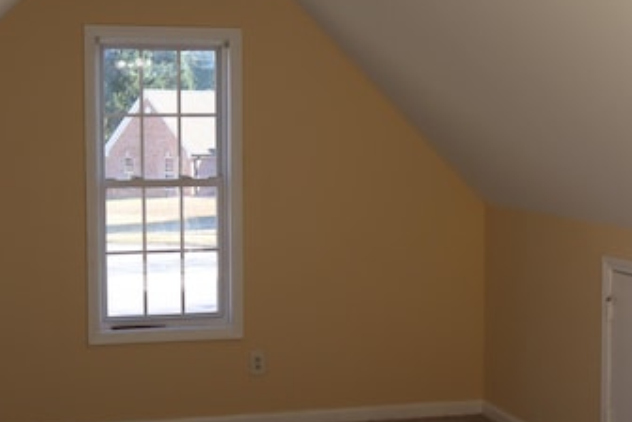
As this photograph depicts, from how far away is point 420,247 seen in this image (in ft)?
23.1

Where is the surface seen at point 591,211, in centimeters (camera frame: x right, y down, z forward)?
(117, 0, 567)

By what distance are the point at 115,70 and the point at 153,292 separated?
3.69 ft

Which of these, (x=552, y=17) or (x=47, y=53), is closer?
(x=552, y=17)

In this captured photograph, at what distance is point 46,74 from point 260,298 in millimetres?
1523

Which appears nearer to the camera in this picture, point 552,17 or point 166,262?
point 552,17

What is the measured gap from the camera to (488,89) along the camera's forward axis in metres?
5.46

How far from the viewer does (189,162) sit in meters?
6.87

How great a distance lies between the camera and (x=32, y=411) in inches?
261

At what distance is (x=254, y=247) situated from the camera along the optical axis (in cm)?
685

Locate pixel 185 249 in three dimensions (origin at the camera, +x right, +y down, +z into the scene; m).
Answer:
(-0.66, 0.19, 6.89)

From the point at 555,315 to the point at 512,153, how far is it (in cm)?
83

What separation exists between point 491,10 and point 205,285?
2.71 metres

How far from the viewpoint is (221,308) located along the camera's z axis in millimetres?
6936

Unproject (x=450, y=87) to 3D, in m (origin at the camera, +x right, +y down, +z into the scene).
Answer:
(0.58, -0.53, 5.82)

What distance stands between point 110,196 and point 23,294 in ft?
2.09

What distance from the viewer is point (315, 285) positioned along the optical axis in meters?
6.93

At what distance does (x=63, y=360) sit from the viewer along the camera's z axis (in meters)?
6.65

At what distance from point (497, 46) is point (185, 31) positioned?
2151 mm

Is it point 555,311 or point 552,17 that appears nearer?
point 552,17

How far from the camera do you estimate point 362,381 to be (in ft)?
22.9
